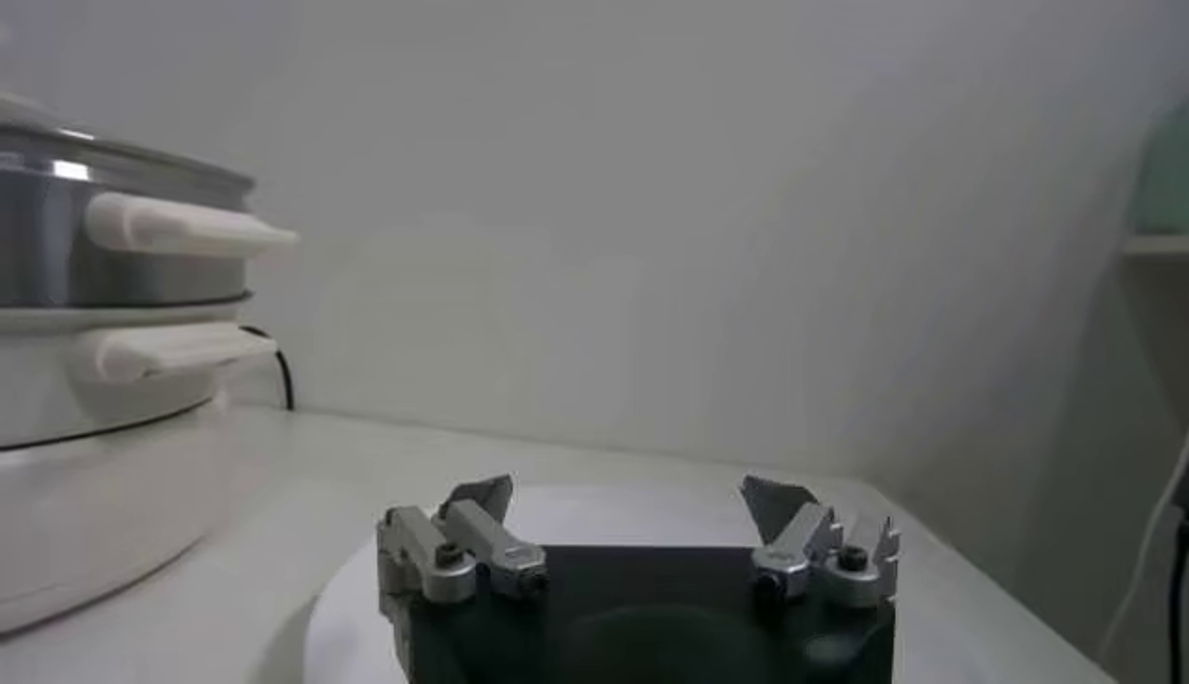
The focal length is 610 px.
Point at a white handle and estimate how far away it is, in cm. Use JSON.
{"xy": [134, 223], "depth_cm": 26.3}
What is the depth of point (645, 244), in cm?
63.1
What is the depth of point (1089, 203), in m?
0.622
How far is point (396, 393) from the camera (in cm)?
65.9
